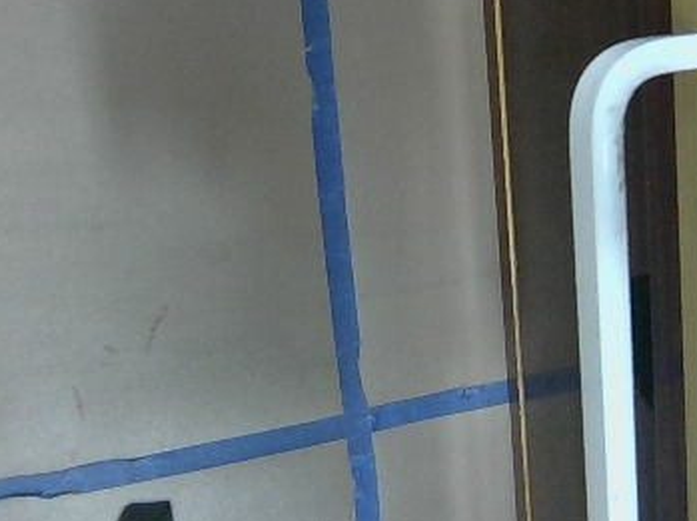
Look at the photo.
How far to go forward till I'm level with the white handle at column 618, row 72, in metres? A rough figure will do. 0.04 metres
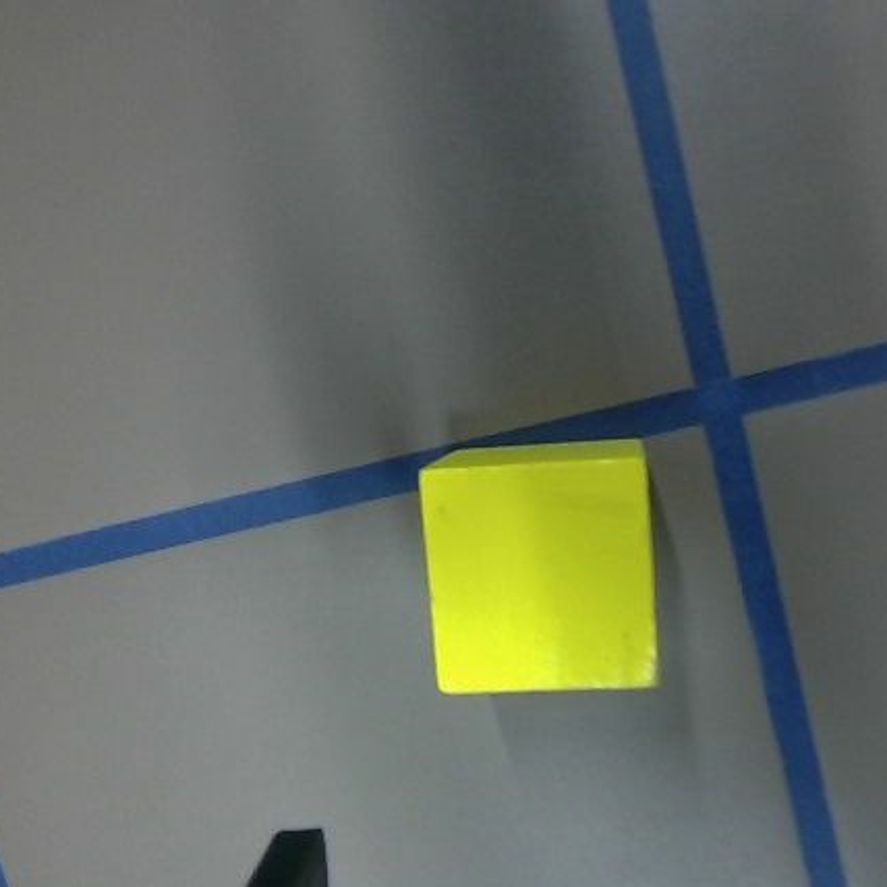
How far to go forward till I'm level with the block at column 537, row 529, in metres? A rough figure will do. 0.05 metres
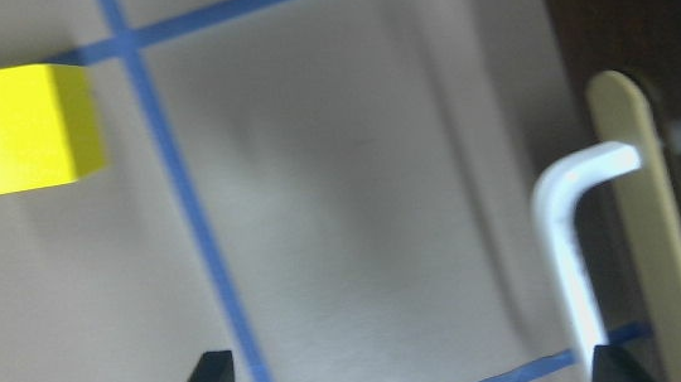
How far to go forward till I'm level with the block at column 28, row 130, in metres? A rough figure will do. 0.09 metres
